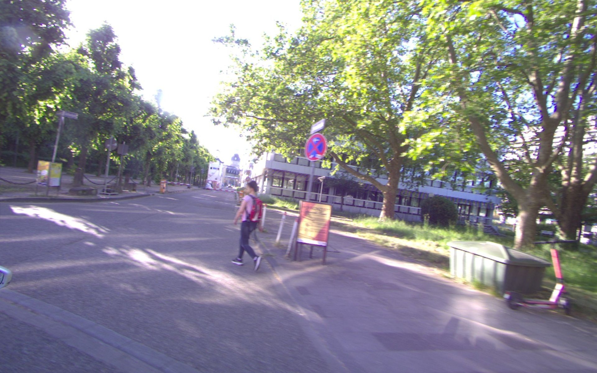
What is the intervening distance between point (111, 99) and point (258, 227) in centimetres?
1687

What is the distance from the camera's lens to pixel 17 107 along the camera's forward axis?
37.3 ft

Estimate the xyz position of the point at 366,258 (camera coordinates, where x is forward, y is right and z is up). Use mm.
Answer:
(8130, 1774, -1632)

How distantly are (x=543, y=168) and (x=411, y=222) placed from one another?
23.8 meters

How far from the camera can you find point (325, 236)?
6.58 metres

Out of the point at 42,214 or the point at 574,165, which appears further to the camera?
the point at 574,165

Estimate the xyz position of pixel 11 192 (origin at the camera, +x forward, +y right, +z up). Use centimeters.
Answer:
(1190, -1117, 10)

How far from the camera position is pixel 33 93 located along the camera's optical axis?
37.6ft

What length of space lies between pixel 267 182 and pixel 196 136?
31.0 metres

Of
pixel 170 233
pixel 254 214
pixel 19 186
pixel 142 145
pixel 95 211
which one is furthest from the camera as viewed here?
pixel 142 145

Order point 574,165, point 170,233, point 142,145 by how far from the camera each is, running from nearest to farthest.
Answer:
point 170,233
point 574,165
point 142,145

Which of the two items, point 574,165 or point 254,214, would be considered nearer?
point 254,214

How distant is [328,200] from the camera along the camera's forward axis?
119 ft

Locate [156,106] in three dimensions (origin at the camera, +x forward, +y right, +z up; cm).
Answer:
(2683, -1251, 746)

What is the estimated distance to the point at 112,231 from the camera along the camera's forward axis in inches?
294

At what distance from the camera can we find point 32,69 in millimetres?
12161

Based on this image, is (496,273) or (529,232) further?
(529,232)

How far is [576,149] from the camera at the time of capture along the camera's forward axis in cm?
1689

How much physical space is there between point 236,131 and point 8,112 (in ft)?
44.3

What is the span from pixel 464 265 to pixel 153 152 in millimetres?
32454

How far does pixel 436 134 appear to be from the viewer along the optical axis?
7.27m

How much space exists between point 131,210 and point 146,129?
621 inches

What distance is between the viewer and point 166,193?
2611 centimetres
